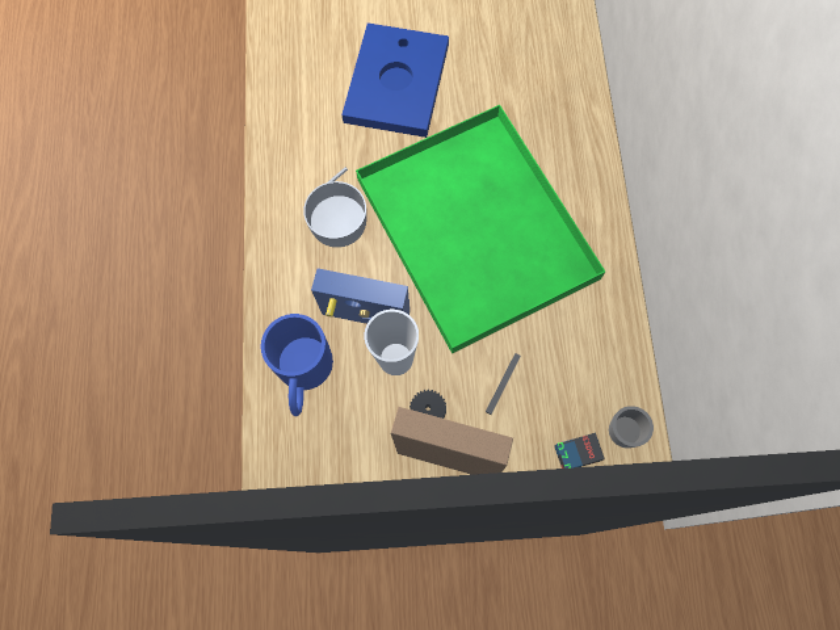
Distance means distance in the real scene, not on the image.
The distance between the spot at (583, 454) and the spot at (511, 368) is 14.4 centimetres.
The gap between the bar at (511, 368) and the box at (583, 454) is 8.9 centimetres.
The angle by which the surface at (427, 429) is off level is 0 degrees.
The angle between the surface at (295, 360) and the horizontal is 0 degrees.
